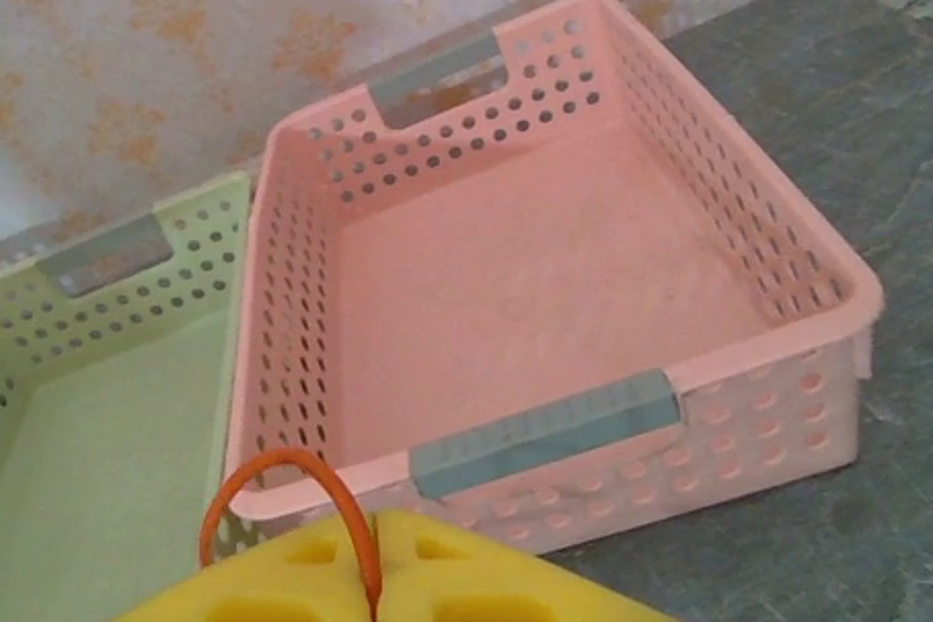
(1) In this gripper camera view, is the pink basket @ (x=553, y=313) too wide to fit between fingers that open to 17 inches?
A) Yes B) No
Solution: B) No
(2) what move in the camera's directions, left/right, up/down and forward/back, gets the green basket @ (x=27, y=483) to where the pink basket @ (x=553, y=313) is?
A) right by 11.0 inches; up by 4.0 inches; back by 2.5 inches B) left by 11.0 inches; down by 4.0 inches; back by 2.5 inches C) right by 11.0 inches; down by 4.0 inches; back by 2.5 inches D) left by 11.0 inches; up by 4.0 inches; back by 2.5 inches
Solution: A) right by 11.0 inches; up by 4.0 inches; back by 2.5 inches
